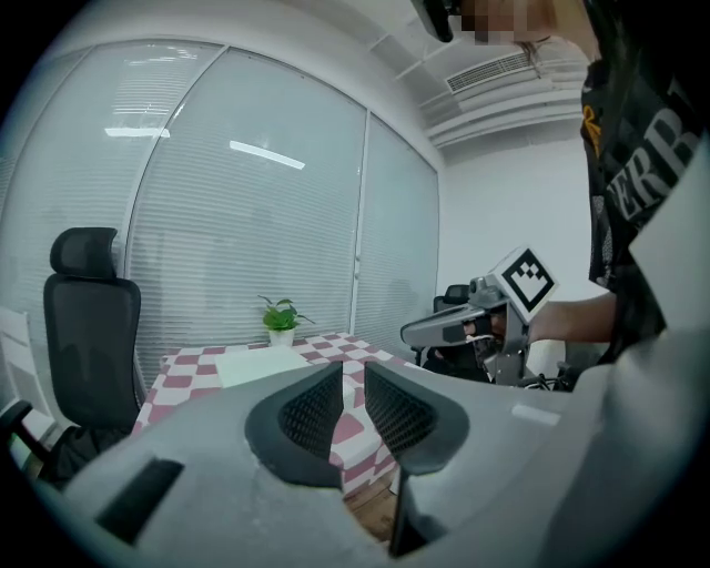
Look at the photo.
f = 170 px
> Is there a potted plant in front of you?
Yes, there is a small green plant in a pot on the table.
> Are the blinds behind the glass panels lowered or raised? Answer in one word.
Lowered
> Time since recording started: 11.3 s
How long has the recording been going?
11.3 seconds
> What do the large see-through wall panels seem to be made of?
Glass, with pale frames
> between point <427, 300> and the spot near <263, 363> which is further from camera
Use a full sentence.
Seen from the camera, of point <427, 300> and the spot near <263, 363> the further one is point <427, 300>.
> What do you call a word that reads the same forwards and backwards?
A palindrome
